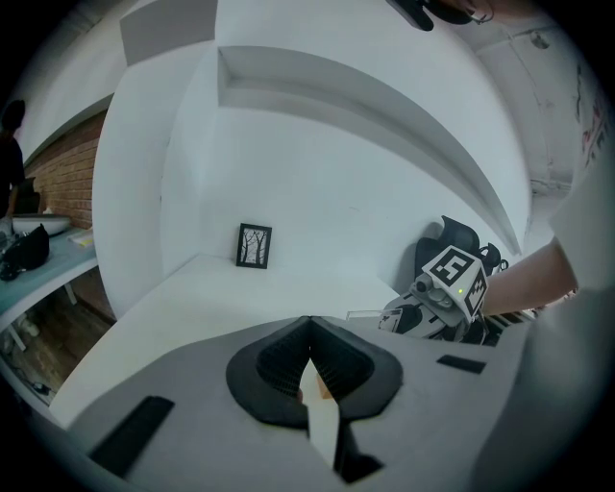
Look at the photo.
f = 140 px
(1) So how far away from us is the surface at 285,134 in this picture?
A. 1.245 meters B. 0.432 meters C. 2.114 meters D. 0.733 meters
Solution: B. 0.432 meters
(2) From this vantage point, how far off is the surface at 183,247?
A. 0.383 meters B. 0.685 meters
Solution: A. 0.383 meters
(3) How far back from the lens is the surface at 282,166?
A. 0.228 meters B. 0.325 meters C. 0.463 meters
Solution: C. 0.463 meters
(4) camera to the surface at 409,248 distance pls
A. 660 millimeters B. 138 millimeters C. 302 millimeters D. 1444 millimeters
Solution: A. 660 millimeters
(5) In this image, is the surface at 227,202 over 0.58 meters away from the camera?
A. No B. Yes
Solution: A. No
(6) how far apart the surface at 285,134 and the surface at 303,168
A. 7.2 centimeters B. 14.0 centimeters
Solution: B. 14.0 centimeters
